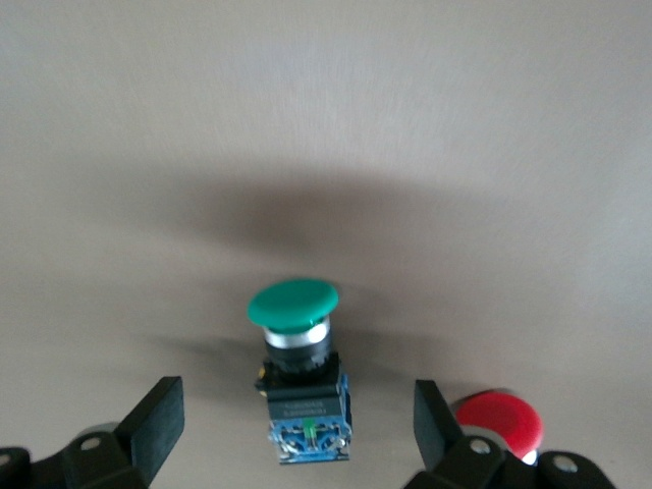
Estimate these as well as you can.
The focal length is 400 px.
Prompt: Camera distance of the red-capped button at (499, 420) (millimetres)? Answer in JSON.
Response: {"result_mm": 179}

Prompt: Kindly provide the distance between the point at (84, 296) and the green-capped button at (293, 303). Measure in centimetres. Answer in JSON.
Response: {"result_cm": 10.7}

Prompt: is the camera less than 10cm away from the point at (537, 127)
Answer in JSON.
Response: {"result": false}

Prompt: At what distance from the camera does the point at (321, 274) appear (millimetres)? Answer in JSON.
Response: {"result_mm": 185}

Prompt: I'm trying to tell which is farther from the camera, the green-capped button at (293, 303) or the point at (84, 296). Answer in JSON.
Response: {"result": "point at (84, 296)"}

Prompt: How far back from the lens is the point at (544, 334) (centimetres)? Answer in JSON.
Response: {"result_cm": 18.8}

